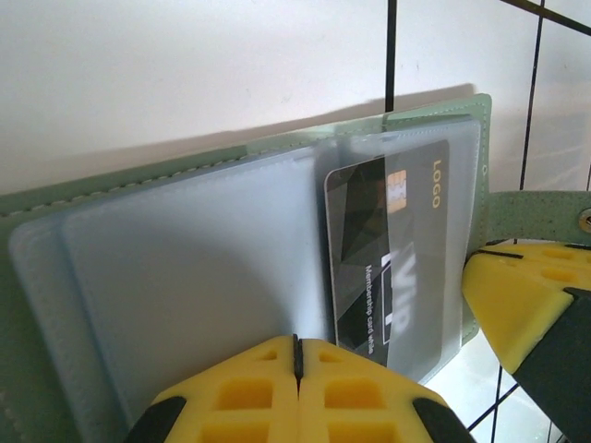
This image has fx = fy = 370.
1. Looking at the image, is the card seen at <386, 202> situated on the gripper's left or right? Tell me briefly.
Right!
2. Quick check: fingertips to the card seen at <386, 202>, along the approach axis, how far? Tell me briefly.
25mm in the pointing direction.
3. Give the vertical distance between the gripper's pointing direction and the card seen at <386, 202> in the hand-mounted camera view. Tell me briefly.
It's 32mm up.
